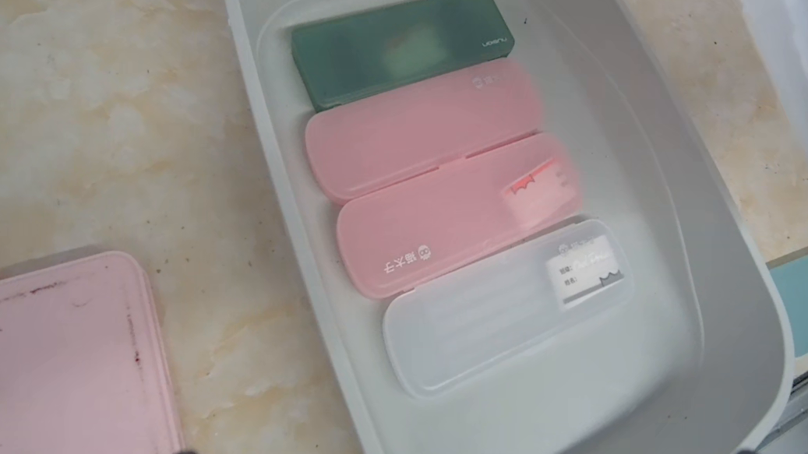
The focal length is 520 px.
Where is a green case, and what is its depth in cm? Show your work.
Pixel: (361, 53)
Edges: (390, 5), (413, 82)
Size in pixels = sqrt((413 - 390)^2 + (82 - 5)^2) = 80 px
Real size ≈ 7.1 cm
Depth = focal length * real size / size in pixels = 520 * 7.1 / 80 = 46.1 cm
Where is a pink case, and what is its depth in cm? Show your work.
Pixel: (386, 137)
Edges: (408, 85), (438, 165)
Size in pixels = sqrt((438 - 408)^2 + (165 - 85)^2) = 85 px
Real size ≈ 6.9 cm
Depth = focal length * real size / size in pixels = 520 * 6.9 / 85 = 42.2 cm
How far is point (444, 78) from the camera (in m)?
0.451
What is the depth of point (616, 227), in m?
0.464
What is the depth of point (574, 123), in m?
0.488
